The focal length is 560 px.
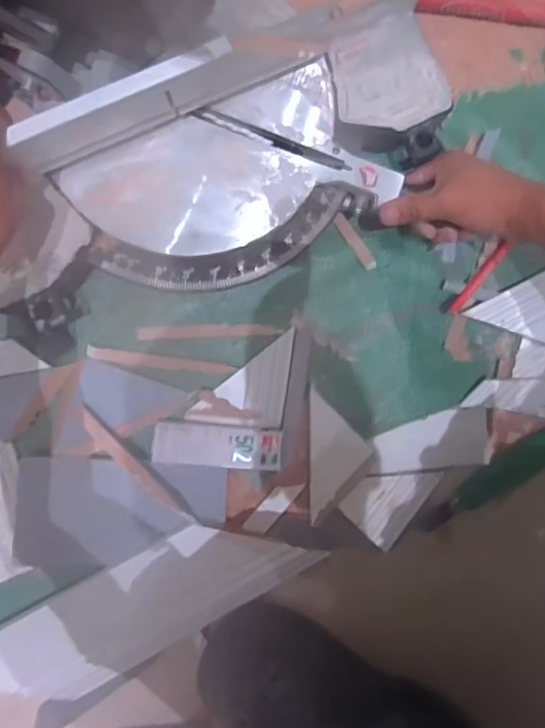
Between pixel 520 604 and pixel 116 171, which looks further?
pixel 520 604

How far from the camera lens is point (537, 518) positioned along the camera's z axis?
0.612 m

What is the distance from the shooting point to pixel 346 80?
0.474 m

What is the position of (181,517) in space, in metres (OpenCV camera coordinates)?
(-0.085, 0.141, 0.561)

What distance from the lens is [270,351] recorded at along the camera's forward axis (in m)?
0.570

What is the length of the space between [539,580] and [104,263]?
21.62 inches

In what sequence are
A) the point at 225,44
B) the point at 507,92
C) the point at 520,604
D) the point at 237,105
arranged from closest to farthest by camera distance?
the point at 225,44, the point at 237,105, the point at 507,92, the point at 520,604

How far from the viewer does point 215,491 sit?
0.567m

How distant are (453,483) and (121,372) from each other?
0.355m

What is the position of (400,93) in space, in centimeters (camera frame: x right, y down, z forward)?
(11.5, -24.6, 47.5)

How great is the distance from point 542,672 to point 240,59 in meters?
0.678

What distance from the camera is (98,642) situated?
0.576 meters

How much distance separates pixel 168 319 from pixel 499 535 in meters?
0.416

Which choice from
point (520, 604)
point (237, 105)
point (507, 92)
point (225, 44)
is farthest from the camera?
point (520, 604)

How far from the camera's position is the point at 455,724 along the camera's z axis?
58.0cm

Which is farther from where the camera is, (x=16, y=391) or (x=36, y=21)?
(x=16, y=391)

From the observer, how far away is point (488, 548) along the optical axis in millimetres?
623

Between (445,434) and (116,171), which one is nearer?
(116,171)

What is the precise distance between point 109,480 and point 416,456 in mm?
305

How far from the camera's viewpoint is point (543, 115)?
0.562 meters

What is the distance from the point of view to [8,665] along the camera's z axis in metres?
0.567

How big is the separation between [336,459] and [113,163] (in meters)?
0.351

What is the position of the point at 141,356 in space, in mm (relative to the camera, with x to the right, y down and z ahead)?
(-130, -11, 568)
